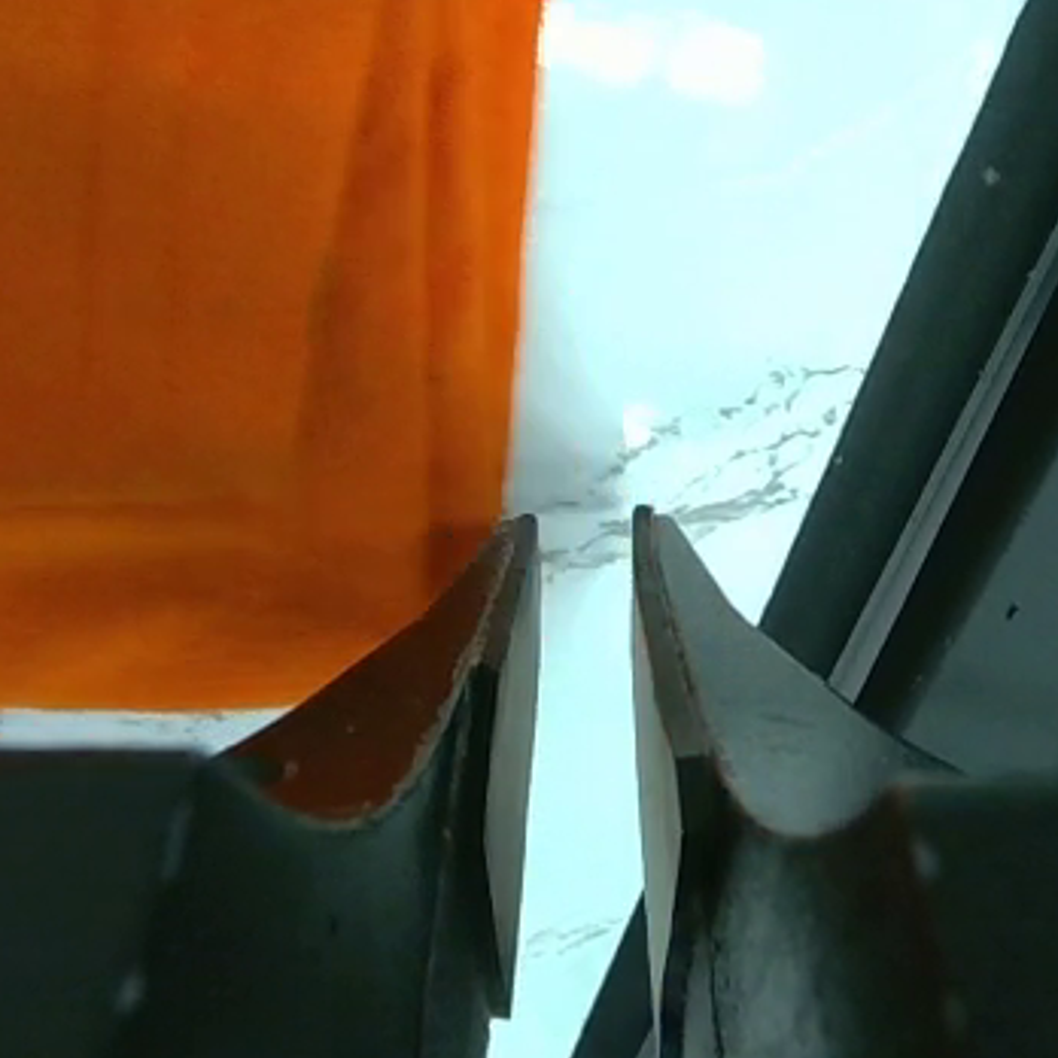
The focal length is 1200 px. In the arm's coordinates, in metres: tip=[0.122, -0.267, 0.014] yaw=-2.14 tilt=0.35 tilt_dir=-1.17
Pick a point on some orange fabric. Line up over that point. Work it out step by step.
Orange fabric: pixel (71, 13)
Where the gripper would land: (566, 504)
Gap right in the picture: about -0.045 m
Gap up in the picture: about 0.067 m
Picture right, in the arm's axes = (cos(yaw), sin(yaw)) = (cos(-2.14), sin(-2.14)) = (-0.539, -0.842)
Picture up, in the arm's axes = (-sin(yaw), cos(yaw)) = (0.842, -0.539)
Move = gap right * picture right + gap up * picture up = -0.045 * (-0.539, -0.842) + 0.067 * (0.842, -0.539) = (0.081, 0.002) m
Target = tip + move = (0.122, -0.267) + (0.081, 0.002) = (0.203, -0.265) m
Length of the move = sqrt(0.081^2 + 0.002^2) = 0.081 m
Lined up before moving (within 0.02 m)? 0.081 >= 0.02, so no
